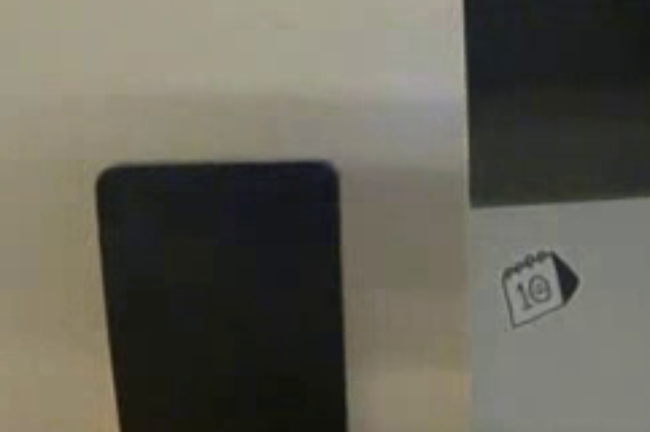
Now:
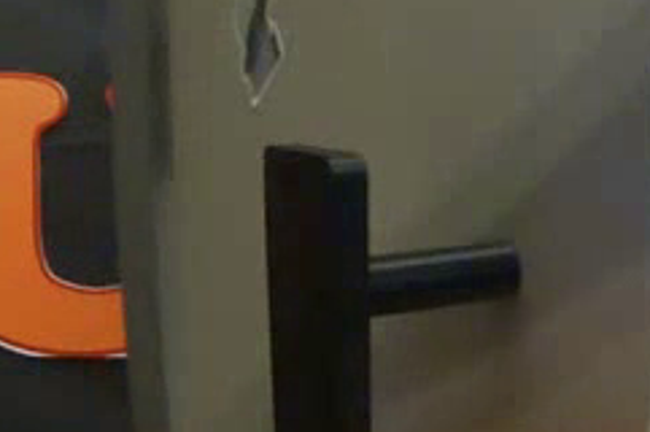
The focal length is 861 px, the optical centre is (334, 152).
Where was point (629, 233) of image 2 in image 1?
moved
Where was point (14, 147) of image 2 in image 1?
out of view
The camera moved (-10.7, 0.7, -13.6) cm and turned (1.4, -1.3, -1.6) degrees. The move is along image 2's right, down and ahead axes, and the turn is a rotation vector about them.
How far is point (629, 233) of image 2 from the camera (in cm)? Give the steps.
Match in image 1: it moved, so can't triangulate
Estimated depth: about 11.1 cm
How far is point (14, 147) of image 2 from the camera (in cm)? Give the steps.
Match in image 1: out of view, so can't triangulate
Estimated depth: about 68.0 cm
